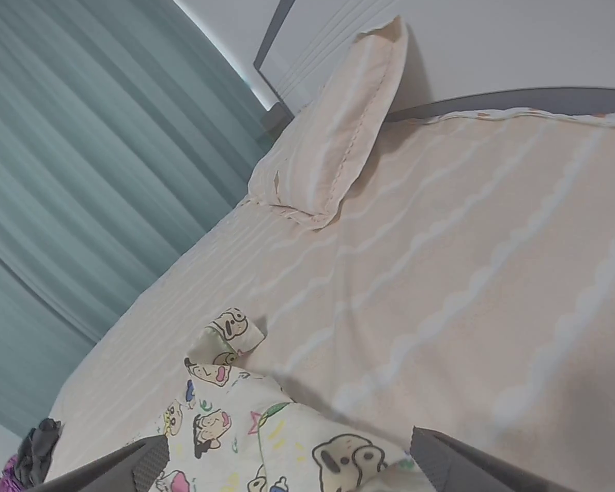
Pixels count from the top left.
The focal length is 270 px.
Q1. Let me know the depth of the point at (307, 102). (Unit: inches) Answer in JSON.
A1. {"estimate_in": 40}

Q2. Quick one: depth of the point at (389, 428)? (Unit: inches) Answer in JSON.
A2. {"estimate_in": 5}

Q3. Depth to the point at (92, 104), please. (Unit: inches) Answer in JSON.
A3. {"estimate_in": 45}

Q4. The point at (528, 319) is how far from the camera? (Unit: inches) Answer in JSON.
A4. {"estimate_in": 6}

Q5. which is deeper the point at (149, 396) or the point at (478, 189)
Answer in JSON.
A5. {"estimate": "point at (149, 396)"}

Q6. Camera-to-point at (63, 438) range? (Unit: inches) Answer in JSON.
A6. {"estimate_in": 18}

